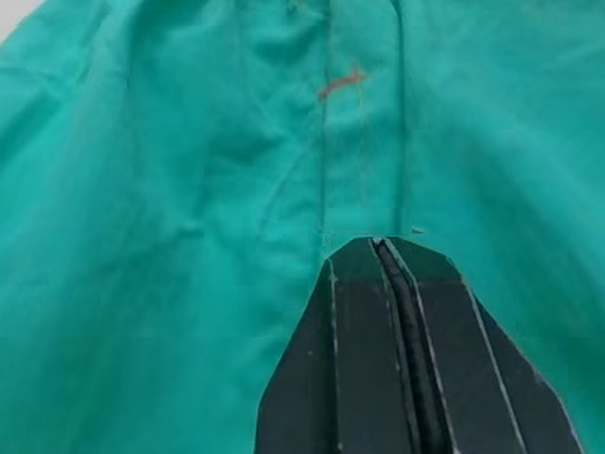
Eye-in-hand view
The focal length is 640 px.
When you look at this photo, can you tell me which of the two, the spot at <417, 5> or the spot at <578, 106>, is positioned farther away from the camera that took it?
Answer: The spot at <417, 5>, it's more distant.
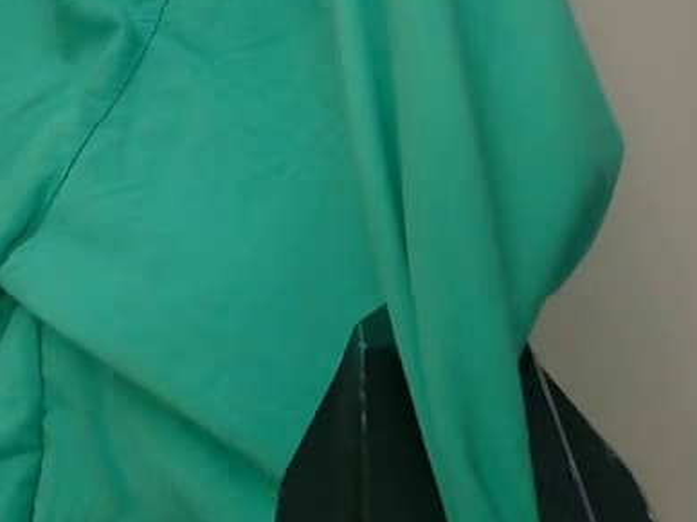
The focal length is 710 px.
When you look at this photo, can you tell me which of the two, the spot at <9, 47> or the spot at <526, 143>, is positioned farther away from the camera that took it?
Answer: The spot at <9, 47>, it's more distant.
